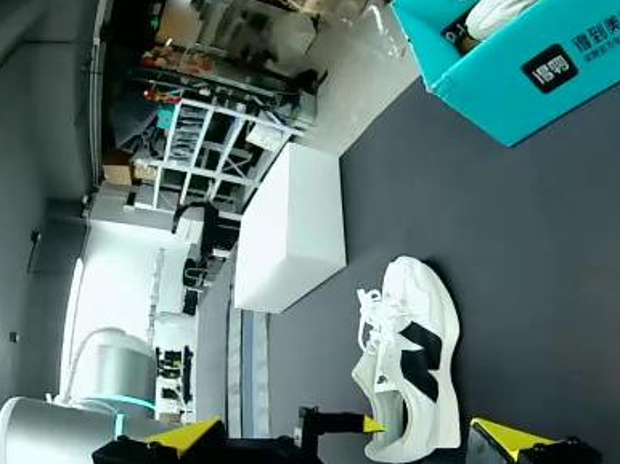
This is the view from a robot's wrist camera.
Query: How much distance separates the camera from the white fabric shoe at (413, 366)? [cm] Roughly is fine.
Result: About 37 centimetres from the camera.
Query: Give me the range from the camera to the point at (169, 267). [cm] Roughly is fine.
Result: Roughly 438 centimetres.
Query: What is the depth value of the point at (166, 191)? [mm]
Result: Depth: 4869 millimetres.
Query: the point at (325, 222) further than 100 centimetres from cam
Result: No
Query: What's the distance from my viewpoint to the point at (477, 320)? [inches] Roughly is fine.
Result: 15 inches, roughly.
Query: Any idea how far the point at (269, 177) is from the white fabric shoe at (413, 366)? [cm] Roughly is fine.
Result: Approximately 64 centimetres.
